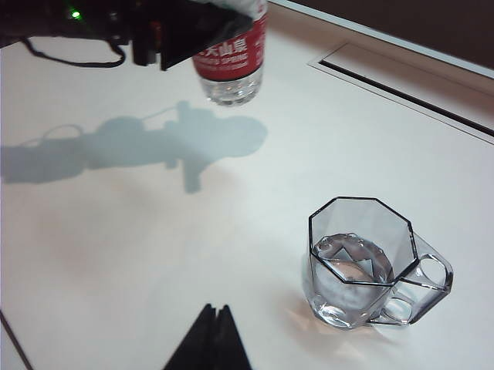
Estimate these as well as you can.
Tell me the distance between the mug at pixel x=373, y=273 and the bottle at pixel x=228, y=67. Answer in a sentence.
The vector from the mug at pixel x=373, y=273 to the bottle at pixel x=228, y=67 has a length of 9.2 in.

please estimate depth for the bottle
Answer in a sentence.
The depth at the bottle is 12.6 in.

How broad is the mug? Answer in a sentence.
In reality, the mug is 4.0 in wide.

